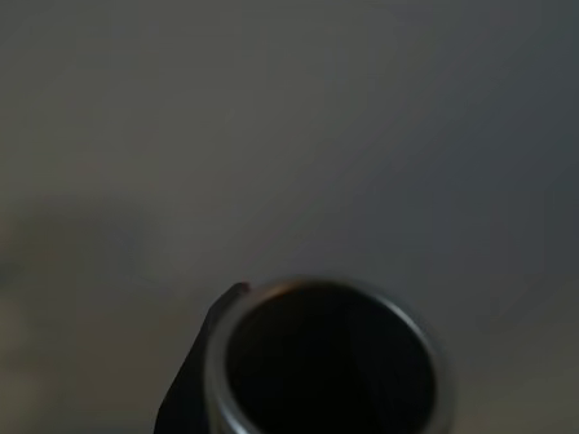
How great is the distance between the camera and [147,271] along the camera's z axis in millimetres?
169

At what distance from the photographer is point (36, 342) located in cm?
18.8

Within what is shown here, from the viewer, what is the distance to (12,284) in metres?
0.170

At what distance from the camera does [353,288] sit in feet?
0.229

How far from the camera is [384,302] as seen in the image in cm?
6.9

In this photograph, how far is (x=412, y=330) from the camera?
6.8 cm

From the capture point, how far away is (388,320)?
0.069m
